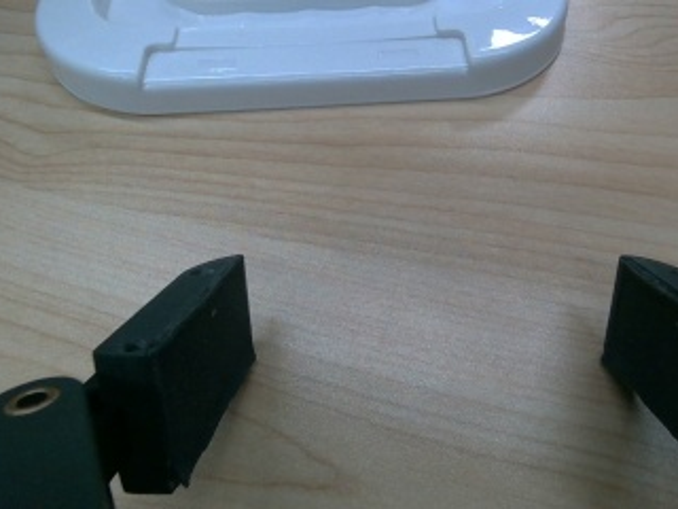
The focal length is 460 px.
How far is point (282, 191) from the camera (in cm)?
12.3
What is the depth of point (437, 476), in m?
0.090
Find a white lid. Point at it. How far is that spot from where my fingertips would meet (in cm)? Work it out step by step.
Where the fingertips would meet: at (427, 281), depth ≈ 11.2 cm
White lid: at (304, 49), depth ≈ 13.6 cm
Ahead = object depth - fingertip depth = 13.6 - 11.2 = 2.4 cm
Right of the fingertips ≈ -3.4 cm
Down from the fingertips ≈ -6.7 cm
Distance = √(ahead² + right² + down²) = √(2.4² + (-3.4)² + (-6.7)²) = 7.9 cm
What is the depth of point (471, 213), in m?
0.120
